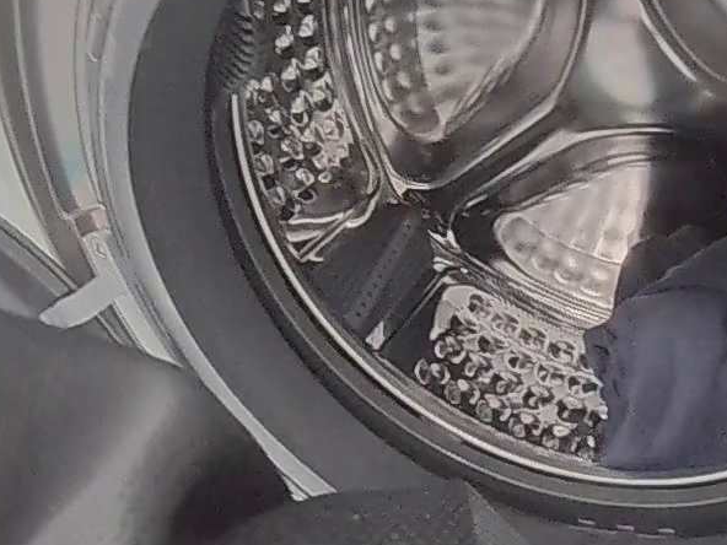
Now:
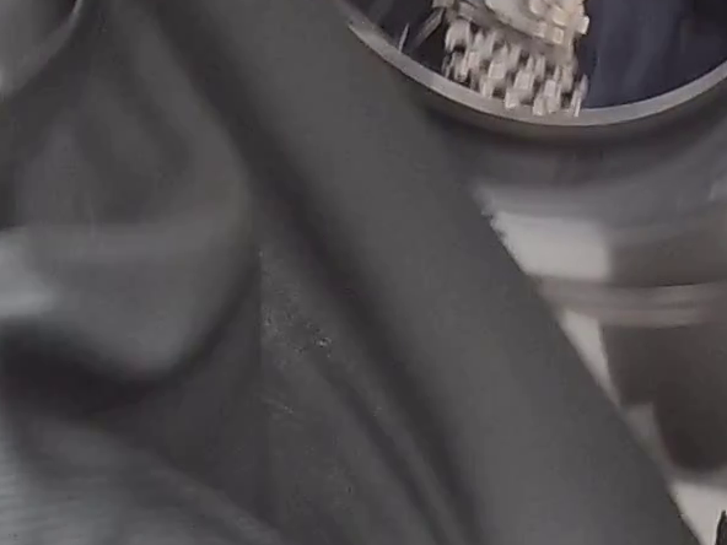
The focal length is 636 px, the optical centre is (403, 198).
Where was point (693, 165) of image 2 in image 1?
out of view
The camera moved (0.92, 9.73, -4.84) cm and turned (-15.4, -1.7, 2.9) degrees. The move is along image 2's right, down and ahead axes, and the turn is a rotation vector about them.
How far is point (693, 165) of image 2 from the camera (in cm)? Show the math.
In image 1: out of view, so can't triangulate
Estimated depth ≈ 26.0 cm
